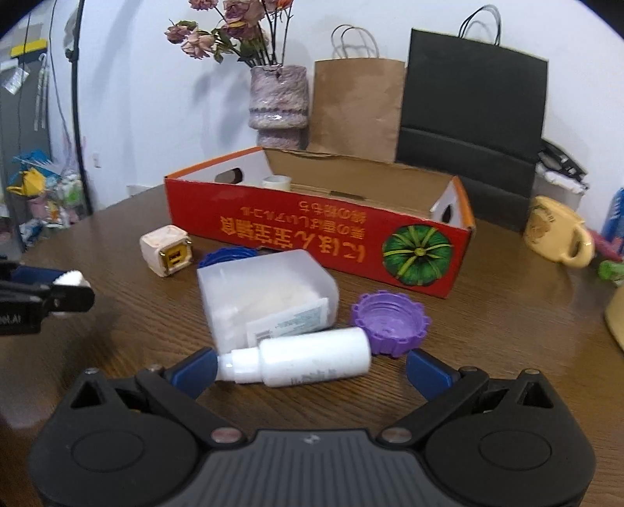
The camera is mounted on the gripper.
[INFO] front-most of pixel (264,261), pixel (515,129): Pixel (264,261)
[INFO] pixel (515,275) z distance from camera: 12 inches
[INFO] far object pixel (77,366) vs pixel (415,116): Pixel (415,116)
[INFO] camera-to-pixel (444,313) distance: 9 inches
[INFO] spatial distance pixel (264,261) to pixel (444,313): 6 inches
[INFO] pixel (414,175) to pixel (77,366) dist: 18 inches
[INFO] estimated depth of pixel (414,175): 16 inches
